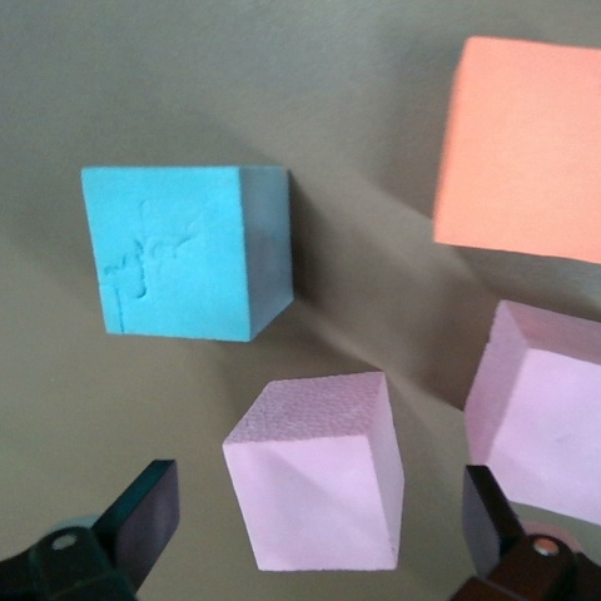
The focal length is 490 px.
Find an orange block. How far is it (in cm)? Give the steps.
Location: (561, 134)
Edges: (552, 254), (579, 48)
Apparent span = √((579 - 552)² + (254 - 48)²) = 208 px
True span ≈ 5.8 cm
Depth = focal length · true span / apparent span = 490 · 5.8 / 208 = 13.7 cm
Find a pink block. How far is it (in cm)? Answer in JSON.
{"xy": [313, 460], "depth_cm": 18.4}
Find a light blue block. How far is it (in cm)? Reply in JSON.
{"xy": [190, 241], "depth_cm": 16.9}
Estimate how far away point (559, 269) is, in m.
0.207
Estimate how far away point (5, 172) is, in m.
0.238
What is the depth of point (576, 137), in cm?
13.9
